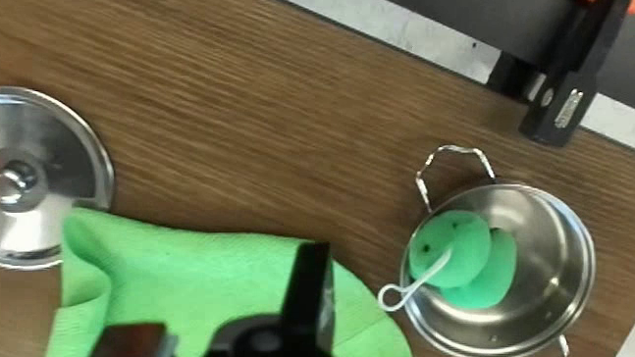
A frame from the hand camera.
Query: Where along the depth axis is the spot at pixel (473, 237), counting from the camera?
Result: About 36.0 centimeters.
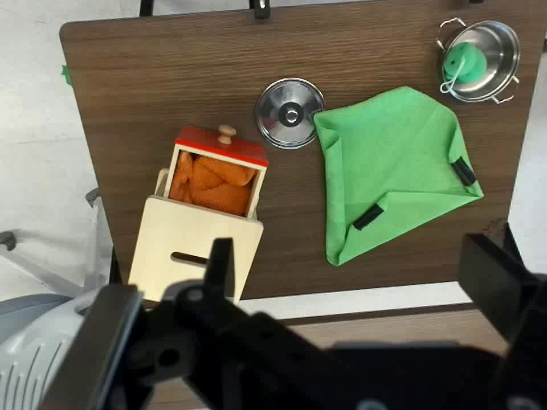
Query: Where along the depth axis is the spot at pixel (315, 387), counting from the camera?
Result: About 7.9 centimeters.
